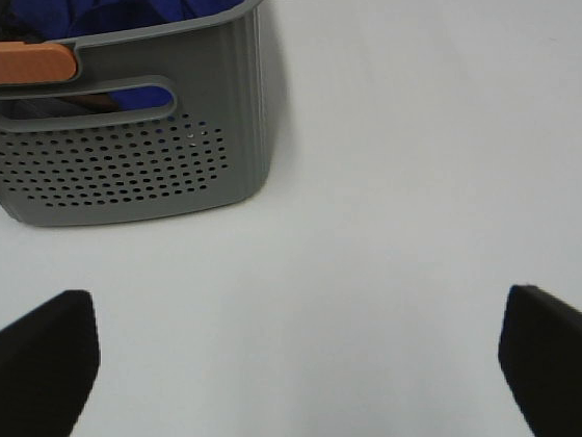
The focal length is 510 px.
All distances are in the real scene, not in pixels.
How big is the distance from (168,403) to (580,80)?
524 mm

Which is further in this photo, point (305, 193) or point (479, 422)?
point (305, 193)

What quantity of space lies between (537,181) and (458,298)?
0.152 meters

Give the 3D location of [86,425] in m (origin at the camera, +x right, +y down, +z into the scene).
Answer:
(-0.135, 0.136, 0.353)

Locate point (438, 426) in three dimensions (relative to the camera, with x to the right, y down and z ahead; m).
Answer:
(0.096, 0.135, 0.346)

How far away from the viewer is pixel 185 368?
1.226 ft

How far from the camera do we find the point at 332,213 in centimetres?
45.3

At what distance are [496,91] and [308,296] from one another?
1.051ft

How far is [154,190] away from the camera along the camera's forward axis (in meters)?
0.417

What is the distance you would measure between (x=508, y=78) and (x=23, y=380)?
1.896 feet

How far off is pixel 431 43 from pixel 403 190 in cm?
23.8

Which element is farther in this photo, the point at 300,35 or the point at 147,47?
the point at 300,35

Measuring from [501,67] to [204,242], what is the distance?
38.9 centimetres

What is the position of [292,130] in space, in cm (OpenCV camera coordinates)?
(0.2, -8.9, 51.6)

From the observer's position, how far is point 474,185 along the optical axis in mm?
468

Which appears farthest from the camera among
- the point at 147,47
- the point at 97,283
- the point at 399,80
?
the point at 399,80

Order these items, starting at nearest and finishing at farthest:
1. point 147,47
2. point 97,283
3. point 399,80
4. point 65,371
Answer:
point 65,371, point 147,47, point 97,283, point 399,80

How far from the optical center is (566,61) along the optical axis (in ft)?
1.884

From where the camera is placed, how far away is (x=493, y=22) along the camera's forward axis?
0.626 meters

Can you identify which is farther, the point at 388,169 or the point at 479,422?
the point at 388,169

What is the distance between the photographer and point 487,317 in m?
0.391

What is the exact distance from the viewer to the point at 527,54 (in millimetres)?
585

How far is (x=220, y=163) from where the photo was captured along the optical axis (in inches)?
16.12
